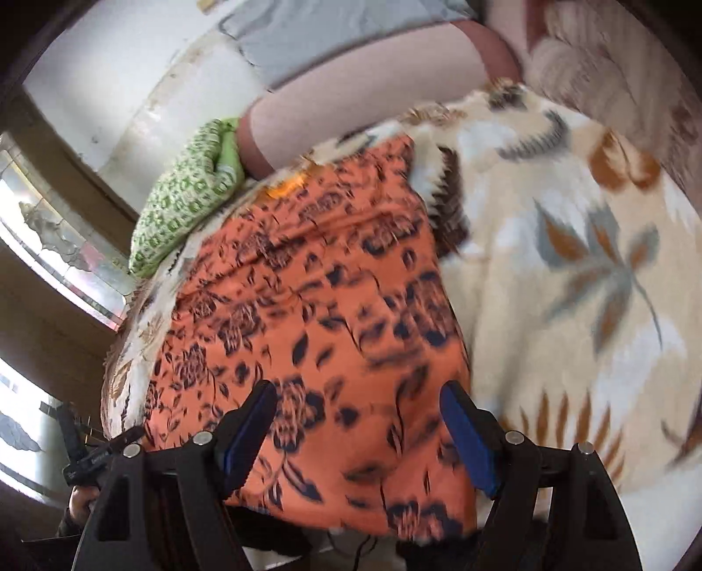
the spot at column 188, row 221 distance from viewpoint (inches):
24.9
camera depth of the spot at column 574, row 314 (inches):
5.1
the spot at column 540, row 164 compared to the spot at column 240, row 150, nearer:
spot at column 540, row 164
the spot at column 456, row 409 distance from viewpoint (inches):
3.6
